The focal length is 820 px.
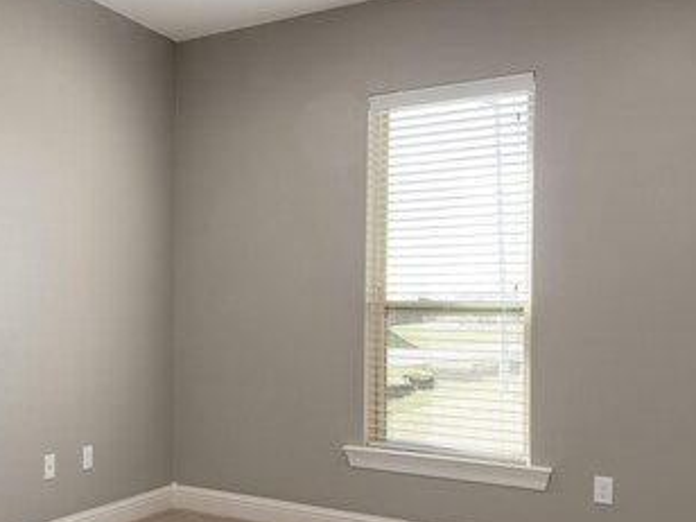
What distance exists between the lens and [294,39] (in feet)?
14.9

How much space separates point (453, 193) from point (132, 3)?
192 centimetres

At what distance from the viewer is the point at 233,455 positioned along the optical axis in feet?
14.9

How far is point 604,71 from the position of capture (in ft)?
12.8

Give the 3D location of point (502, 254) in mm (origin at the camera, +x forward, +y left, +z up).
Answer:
(4034, -699, 24)

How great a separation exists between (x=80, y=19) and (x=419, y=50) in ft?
5.60

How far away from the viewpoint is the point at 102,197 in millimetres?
4228

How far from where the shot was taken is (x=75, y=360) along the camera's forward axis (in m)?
3.98

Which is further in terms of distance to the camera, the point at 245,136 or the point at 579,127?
the point at 245,136

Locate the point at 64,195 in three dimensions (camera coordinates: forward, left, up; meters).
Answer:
(3.95, 1.41, 0.33)

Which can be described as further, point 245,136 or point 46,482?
point 245,136

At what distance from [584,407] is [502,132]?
1.31m

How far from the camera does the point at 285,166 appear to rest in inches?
178

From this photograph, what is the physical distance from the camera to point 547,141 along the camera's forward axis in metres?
3.97

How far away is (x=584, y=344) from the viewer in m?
3.86

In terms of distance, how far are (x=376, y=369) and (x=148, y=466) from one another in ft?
4.65

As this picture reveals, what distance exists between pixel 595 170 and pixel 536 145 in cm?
28

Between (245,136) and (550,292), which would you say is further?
(245,136)

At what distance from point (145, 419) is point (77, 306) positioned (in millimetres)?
858

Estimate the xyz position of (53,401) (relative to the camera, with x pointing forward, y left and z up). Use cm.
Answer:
(381, 143, -68)

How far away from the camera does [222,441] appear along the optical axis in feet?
15.1
